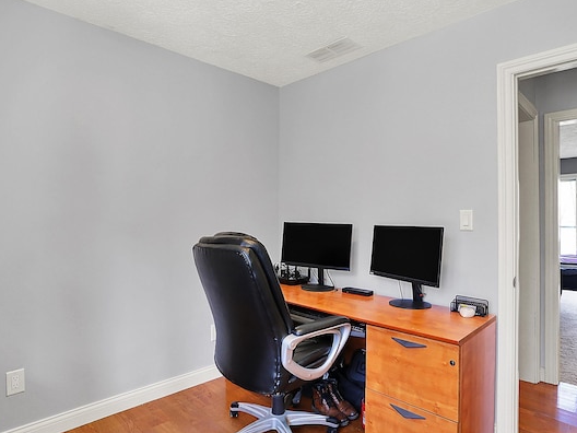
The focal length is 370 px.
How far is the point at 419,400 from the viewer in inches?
70.3

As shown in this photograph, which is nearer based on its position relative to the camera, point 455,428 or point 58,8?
point 455,428

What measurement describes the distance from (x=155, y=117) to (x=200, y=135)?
1.22ft

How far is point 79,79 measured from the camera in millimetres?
2251

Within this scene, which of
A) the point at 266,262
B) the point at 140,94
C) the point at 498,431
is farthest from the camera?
the point at 140,94

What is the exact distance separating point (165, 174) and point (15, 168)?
88cm

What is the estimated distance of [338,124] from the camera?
2983 millimetres

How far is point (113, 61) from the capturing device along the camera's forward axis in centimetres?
241

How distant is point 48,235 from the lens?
2137 mm

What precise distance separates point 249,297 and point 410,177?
1.45 meters

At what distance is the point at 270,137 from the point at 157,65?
1.14 m

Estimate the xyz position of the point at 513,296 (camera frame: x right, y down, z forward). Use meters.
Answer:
(1.23, 0.44, 2.07)

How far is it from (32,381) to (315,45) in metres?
2.71

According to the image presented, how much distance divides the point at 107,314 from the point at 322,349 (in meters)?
1.39

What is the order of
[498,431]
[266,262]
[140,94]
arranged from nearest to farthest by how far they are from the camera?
[266,262]
[498,431]
[140,94]

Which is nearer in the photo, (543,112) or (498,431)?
(498,431)

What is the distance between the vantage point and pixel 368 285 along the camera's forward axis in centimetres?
277

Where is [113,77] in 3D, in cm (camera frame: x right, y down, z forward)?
(-114, -91, 240)

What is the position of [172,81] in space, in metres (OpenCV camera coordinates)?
(-0.85, -0.98, 2.70)

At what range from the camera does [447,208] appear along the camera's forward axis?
235 cm

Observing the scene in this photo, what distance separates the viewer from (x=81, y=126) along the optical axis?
225cm

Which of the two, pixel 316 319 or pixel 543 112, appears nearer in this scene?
pixel 316 319

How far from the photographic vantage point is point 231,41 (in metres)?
2.53
